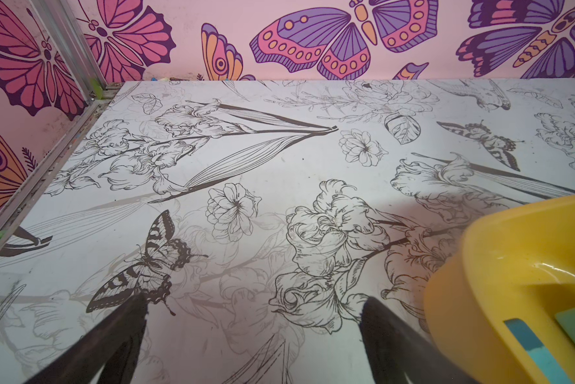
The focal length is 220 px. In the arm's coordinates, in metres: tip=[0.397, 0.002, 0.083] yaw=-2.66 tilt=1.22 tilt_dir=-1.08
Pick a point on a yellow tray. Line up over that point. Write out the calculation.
Yellow tray: pixel (511, 275)
Where the gripper would land: (259, 345)
Gap right in the image ≈ 0.202 m
Gap up in the image ≈ 0.042 m
Image right, in the arm's axes = (cos(yaw), sin(yaw)) = (cos(-2.66), sin(-2.66)) = (-0.886, -0.463)
Image up, in the arm's axes = (-sin(yaw), cos(yaw)) = (0.463, -0.886)
Move = gap right * image right + gap up * image up = 0.202 * (-0.886, -0.463) + 0.042 * (0.463, -0.886) = (-0.160, -0.131) m
New position = tip + move = (0.397, 0.002) + (-0.160, -0.131) = (0.237, -0.129) m
Length of the move = sqrt((-0.160)^2 + (-0.131)^2) = 0.207 m
Lined up before the move (within 0.02 m)? 0.207 >= 0.02, so no
